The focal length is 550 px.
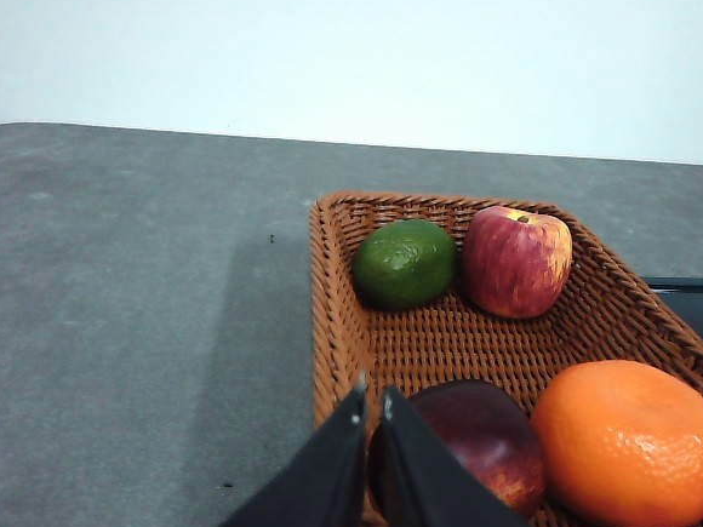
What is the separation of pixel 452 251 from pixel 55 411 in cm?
24.7

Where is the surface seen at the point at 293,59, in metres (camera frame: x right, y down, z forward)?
(-0.068, -0.243, 0.668)

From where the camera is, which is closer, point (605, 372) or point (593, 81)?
point (605, 372)

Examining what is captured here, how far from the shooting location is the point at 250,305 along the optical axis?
0.39 m

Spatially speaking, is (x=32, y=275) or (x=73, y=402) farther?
(x=32, y=275)

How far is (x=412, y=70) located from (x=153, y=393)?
20.43 inches

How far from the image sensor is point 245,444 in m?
0.28

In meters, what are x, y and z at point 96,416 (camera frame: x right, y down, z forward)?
(-0.130, 0.078, 0.289)

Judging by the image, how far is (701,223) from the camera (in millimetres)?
583

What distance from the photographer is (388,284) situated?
1.124ft

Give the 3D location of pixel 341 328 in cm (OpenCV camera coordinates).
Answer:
(-0.5, 3.1, 25.8)

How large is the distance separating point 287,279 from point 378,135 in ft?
1.18

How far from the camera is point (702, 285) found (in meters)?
0.45

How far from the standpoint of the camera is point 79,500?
24.6 centimetres

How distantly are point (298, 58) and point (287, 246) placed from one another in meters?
0.31

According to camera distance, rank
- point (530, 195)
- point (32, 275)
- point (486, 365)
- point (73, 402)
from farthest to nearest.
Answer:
point (530, 195) → point (32, 275) → point (486, 365) → point (73, 402)

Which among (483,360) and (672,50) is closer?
(483,360)

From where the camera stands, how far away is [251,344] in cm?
34.9

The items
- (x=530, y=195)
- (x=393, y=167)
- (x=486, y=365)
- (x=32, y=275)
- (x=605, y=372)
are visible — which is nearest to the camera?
(x=605, y=372)

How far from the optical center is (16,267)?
40.8cm

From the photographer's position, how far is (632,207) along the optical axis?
609mm

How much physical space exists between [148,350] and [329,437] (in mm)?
266

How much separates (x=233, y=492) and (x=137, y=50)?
0.57m
